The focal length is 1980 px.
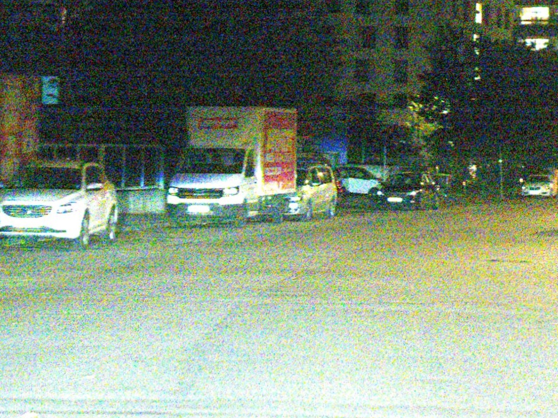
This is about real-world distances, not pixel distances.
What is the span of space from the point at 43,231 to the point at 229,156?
17.6m

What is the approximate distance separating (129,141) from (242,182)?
8.50 m

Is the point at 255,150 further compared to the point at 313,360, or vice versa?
the point at 255,150

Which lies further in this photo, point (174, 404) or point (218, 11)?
point (218, 11)

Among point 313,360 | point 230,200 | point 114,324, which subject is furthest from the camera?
point 230,200

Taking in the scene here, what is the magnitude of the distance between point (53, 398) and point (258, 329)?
6.09 meters

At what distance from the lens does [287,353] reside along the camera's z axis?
55.6 ft

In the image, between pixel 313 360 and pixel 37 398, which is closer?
pixel 37 398

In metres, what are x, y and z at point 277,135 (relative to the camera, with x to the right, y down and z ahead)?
(-0.05, -1.95, 53.30)

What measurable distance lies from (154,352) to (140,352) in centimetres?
11

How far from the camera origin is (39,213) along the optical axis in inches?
1424

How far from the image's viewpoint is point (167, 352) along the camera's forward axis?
1685cm

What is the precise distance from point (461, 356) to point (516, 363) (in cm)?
64

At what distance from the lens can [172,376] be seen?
48.5 ft

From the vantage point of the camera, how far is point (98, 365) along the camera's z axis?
51.4ft

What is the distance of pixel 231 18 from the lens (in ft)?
202

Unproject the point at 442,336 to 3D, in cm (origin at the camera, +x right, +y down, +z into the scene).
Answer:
(158, 123, 1916)

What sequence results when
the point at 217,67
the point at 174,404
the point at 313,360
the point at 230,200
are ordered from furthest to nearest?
the point at 217,67 → the point at 230,200 → the point at 313,360 → the point at 174,404

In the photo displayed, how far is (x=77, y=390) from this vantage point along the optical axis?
1380 centimetres

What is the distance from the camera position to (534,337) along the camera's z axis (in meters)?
19.5

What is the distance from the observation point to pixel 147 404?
13.1 metres

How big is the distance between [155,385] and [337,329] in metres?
5.49

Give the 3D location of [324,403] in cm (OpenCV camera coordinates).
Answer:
(31, 130, 1333)
